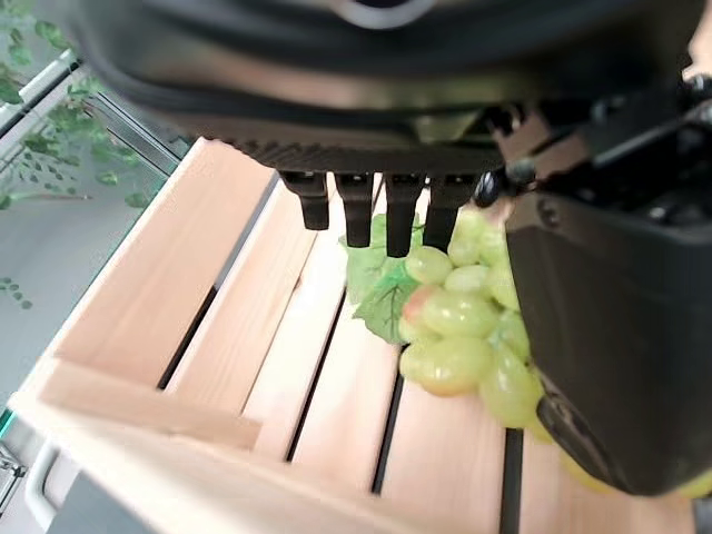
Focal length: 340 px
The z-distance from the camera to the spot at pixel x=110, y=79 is 5.2 cm.
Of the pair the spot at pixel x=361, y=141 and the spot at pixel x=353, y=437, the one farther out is the spot at pixel x=353, y=437.
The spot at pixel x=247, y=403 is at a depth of 23.8 cm.
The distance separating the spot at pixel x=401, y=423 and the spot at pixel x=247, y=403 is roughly 11.9 cm.
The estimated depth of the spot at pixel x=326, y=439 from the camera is 19.9 cm.
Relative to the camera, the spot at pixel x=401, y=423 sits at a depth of 18.1 cm.
